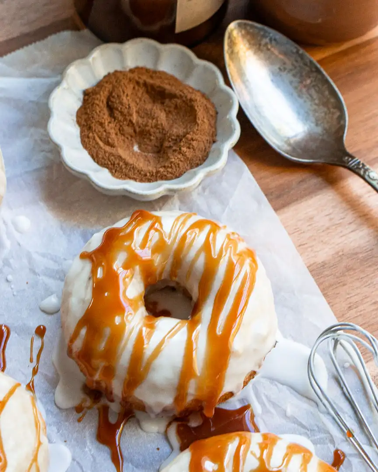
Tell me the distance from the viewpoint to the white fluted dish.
around 333 mm

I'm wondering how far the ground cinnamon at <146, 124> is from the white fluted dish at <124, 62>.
around 33 mm

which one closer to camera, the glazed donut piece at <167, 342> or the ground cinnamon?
the glazed donut piece

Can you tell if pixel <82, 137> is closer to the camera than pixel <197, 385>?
nope

